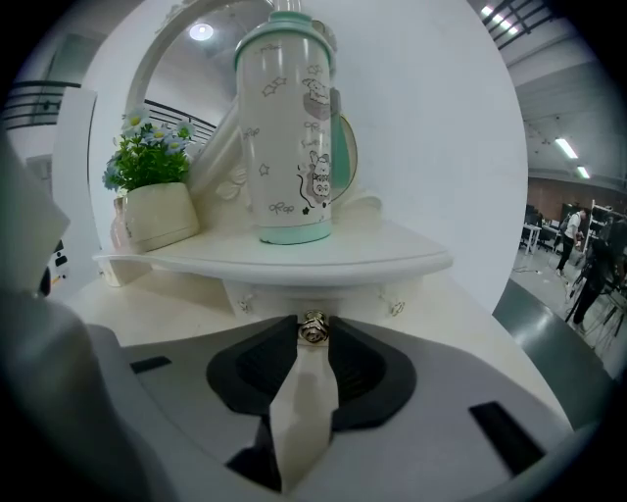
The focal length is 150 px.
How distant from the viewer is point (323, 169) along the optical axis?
98 millimetres

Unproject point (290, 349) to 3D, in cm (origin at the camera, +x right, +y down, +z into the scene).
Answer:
(-1.7, 7.2, 9.1)

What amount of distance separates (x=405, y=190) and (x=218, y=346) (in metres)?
0.255

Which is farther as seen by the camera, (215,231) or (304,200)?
(215,231)

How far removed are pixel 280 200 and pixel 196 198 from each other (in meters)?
0.210

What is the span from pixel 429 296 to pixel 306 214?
0.188 metres

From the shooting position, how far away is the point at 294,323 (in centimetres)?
9.8

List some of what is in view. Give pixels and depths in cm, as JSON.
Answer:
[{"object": "small cream drawer", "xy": [265, 298], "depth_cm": 11.3}]

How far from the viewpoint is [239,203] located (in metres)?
0.204

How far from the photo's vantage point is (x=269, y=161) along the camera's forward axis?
0.084 meters

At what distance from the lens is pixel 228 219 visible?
21.5 centimetres

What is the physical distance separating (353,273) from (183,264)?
12.7cm

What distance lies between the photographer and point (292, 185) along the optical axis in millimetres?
91

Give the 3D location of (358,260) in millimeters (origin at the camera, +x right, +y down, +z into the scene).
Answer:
(23, 7, 79)

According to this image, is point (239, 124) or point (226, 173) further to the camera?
point (226, 173)

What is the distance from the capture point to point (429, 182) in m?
0.178

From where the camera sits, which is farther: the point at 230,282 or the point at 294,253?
the point at 230,282

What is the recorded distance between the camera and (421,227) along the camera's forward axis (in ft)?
0.662
